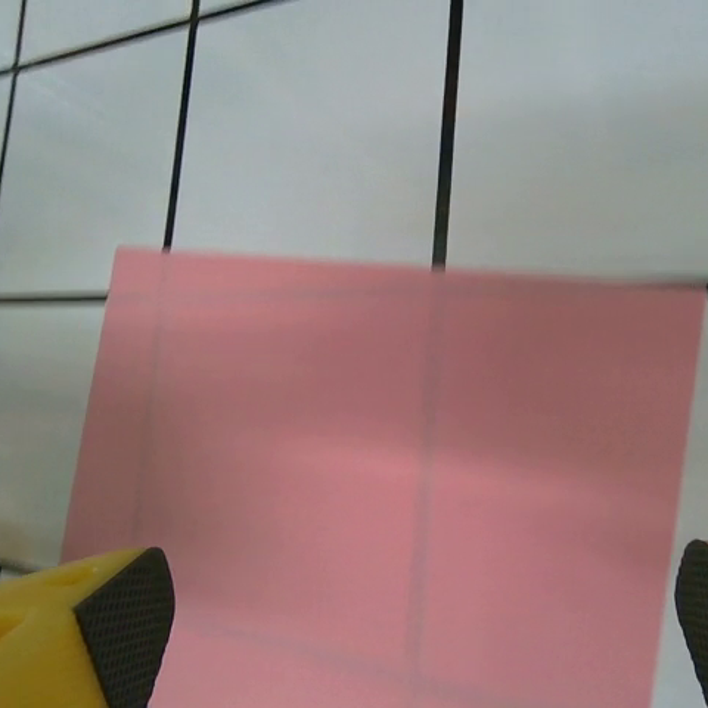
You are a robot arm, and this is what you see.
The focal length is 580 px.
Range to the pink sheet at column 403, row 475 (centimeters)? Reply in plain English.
The pink sheet sits about 15.3 centimetres away.
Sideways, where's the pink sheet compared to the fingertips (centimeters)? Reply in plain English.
0.4 centimetres to the left, roughly.
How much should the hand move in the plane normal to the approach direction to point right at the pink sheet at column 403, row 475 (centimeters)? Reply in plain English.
It's 0.4 centimetres to the left and 2.3 centimetres down.
